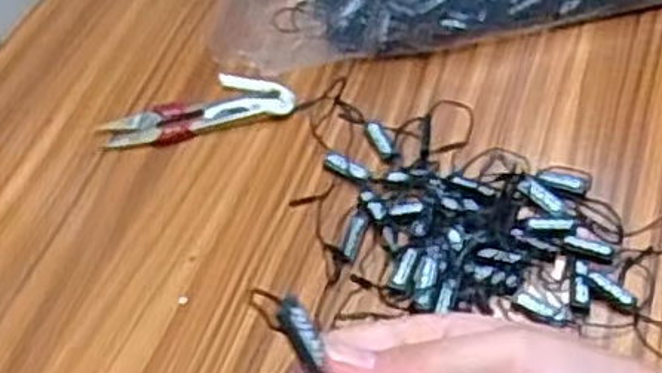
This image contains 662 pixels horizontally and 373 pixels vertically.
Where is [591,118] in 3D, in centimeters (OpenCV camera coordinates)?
(14.8, -3.9, 52.6)

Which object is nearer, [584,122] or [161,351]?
[161,351]

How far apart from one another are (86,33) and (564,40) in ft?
0.994

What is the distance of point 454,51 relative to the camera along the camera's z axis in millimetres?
560

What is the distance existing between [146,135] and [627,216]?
26.9 cm

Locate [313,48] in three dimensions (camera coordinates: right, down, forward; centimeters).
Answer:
(-1.0, -8.1, 55.7)

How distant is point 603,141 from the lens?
508 mm

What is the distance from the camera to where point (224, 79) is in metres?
0.562

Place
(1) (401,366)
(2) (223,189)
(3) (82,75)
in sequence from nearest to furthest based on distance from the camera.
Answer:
(1) (401,366) < (2) (223,189) < (3) (82,75)

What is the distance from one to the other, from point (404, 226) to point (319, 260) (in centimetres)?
4.6

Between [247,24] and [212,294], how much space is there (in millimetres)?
161

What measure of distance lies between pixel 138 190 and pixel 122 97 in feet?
0.245

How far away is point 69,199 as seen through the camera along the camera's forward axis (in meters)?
0.533

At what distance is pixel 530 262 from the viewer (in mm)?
463

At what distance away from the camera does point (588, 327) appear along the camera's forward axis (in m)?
0.446

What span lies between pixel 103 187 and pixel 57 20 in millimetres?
156

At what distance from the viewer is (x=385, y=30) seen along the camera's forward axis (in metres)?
0.548

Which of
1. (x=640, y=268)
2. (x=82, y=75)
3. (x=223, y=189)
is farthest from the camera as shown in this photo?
(x=82, y=75)

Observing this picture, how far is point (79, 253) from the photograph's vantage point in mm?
508

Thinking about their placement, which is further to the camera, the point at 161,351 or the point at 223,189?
the point at 223,189

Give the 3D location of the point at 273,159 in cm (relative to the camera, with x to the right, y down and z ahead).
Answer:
(-3.1, -1.5, 52.4)

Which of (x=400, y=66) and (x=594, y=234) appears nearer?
(x=594, y=234)

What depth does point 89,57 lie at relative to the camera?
60.2 centimetres
